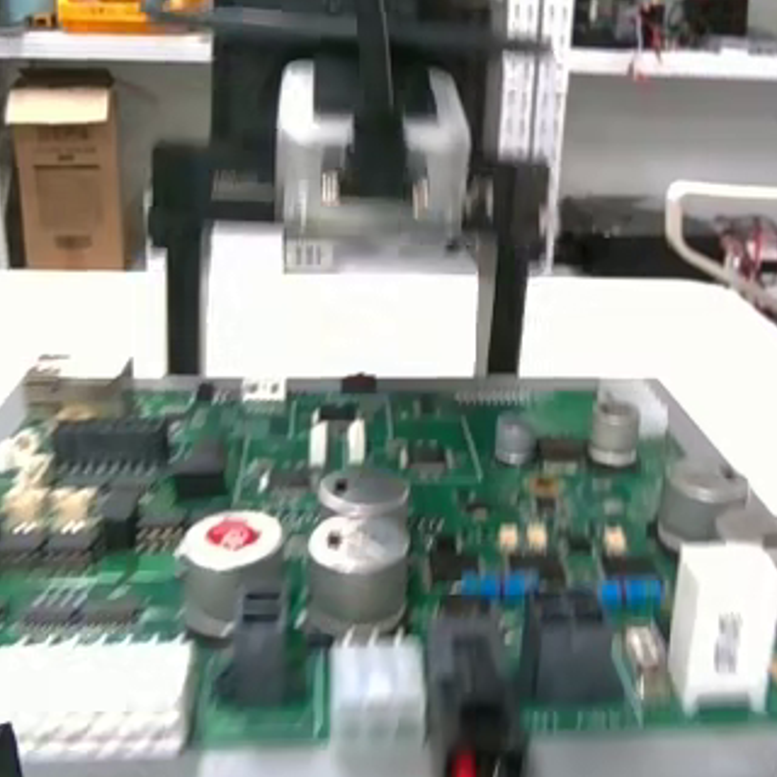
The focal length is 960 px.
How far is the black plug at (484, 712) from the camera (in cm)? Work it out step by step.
True size ≈ 1.5 cm
Opposite edges: (427, 716), (519, 710)
Apparent size = √((519 − 427)² + (716 − 710)²) = 92 px
Distance from the camera = focal length × true size ÷ apparent size = 960 × 1.5 ÷ 92 = 15.7 cm
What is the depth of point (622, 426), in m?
0.25
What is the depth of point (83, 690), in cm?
15.4
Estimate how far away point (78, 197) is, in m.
2.38
